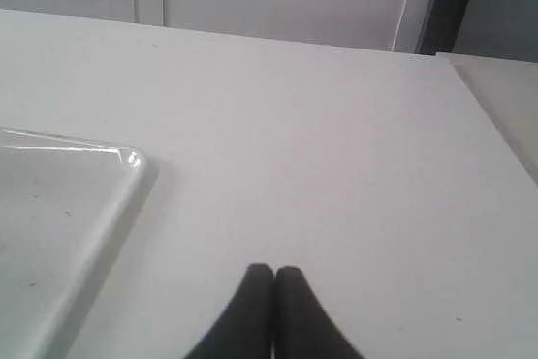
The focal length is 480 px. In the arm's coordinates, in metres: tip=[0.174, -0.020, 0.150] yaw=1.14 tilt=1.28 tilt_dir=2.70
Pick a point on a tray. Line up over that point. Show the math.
Tray: at (112, 193)
Where the gripper would land: below the image
Offset right in the image ~ -0.122 m
Offset up in the image ~ 0.230 m
Image right, in the arm's axes = (cos(yaw), sin(yaw)) = (cos(1.14), sin(1.14)) = (0.418, 0.909)
Image up, in the arm's axes = (-sin(yaw), cos(yaw)) = (-0.909, 0.418)
Move = offset right * image right + offset up * image up = -0.122 * (0.418, 0.909) + 0.230 * (-0.909, 0.418) = (-0.260, -0.015) m
New position = tip + move = (0.174, -0.020) + (-0.260, -0.015) = (-0.086, -0.035) m
Length of the move = sqrt((-0.260)**2 + (-0.015)**2) = 0.260 m
Lined up already (within 0.02 m)? 0.260 >= 0.02, so no
